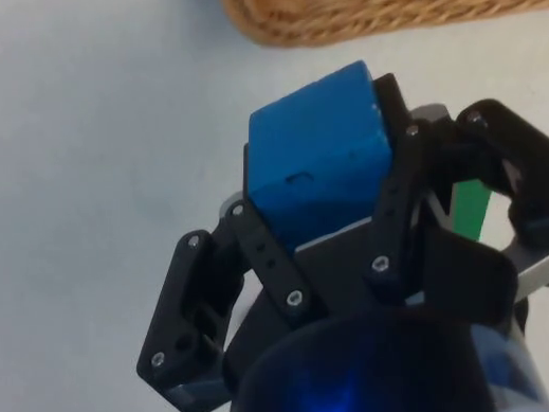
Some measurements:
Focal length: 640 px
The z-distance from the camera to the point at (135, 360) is 54 cm.
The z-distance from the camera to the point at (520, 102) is 42 cm.
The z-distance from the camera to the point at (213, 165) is 43 cm.
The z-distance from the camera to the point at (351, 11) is 31 cm.
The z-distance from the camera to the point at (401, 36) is 38 cm.
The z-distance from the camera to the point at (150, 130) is 41 cm.
